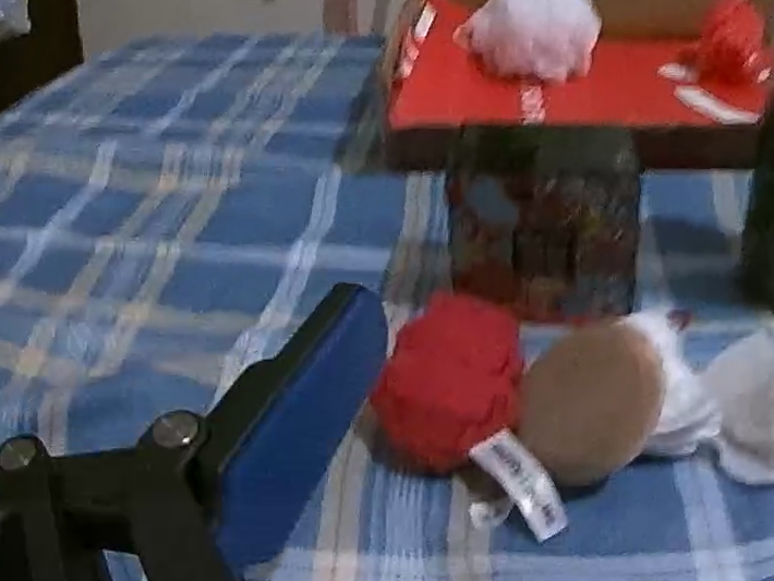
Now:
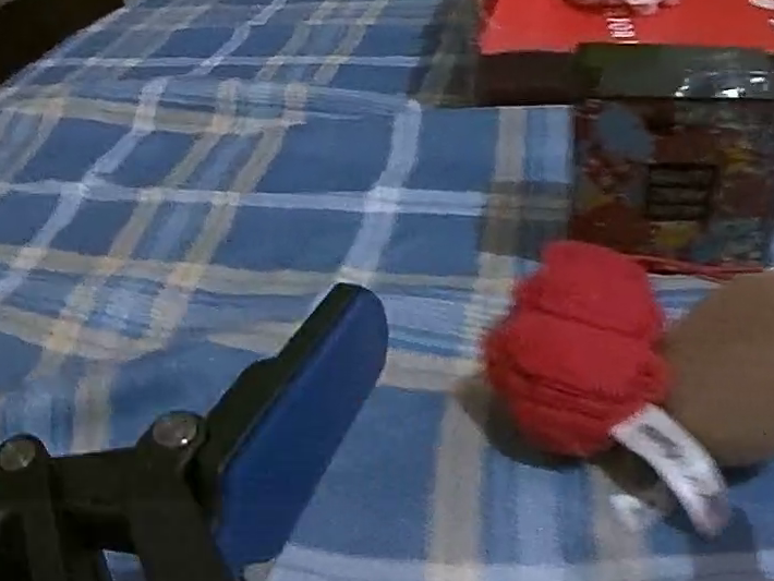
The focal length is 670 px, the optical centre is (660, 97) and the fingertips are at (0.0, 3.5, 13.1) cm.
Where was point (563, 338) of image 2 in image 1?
[435, 373]
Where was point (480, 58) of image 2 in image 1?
[389, 131]
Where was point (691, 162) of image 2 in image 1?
[551, 227]
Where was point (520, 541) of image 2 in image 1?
[390, 536]
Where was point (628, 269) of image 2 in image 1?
[496, 318]
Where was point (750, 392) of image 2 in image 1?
[583, 425]
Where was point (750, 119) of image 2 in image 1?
[599, 190]
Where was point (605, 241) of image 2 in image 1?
[483, 293]
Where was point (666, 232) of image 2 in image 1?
[537, 286]
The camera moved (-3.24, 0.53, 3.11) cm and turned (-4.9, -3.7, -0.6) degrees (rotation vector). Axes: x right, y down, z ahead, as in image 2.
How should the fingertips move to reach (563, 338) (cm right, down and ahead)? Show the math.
In image 1: (435, 373)
Lens distortion: too large to triangulate
Depth by eye ≈ 15.1 cm
Right of the camera ≈ -2.3 cm
Down from the camera ≈ 5.7 cm
From the fingertips = (right, down, depth) - fingertips = (-2.3, 5.7, 15.1) - (0.0, 3.5, 13.1) = (-2.3, 2.2, 2.0) cm
Would closing now pinch that exact spot? no
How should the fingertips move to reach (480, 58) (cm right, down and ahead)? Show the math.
In image 1: (389, 131)
Lens distortion: too large to triangulate
Depth by eye ≈ 28.1 cm
Right of the camera ≈ -7.8 cm
Down from the camera ≈ -1.7 cm
From the fingertips = (right, down, depth) - fingertips = (-7.8, -1.7, 28.1) - (0.0, 3.5, 13.1) = (-7.8, -5.2, 15.0) cm
Would closing now pinch that exact spot? no
